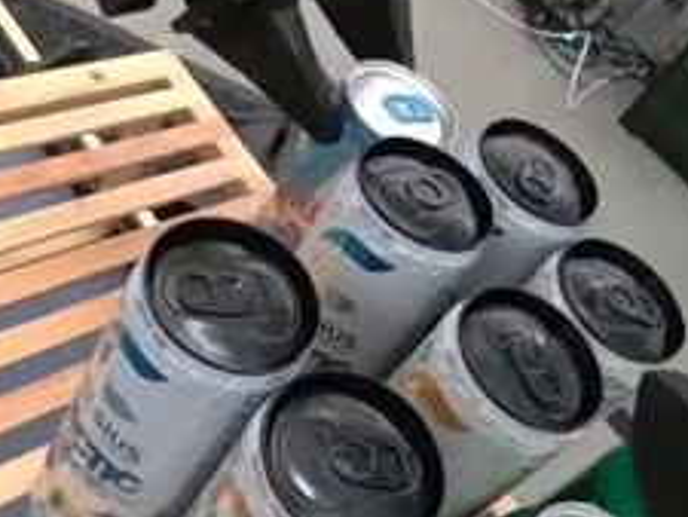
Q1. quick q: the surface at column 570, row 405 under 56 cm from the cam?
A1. Yes.

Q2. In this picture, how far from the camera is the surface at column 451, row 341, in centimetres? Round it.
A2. 31 cm.

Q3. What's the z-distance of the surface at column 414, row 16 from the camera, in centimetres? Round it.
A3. 265 cm.

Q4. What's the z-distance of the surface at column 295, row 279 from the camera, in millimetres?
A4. 296 mm.

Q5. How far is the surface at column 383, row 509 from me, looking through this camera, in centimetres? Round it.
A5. 26 cm.

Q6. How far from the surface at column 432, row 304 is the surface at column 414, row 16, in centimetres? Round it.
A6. 239 cm.

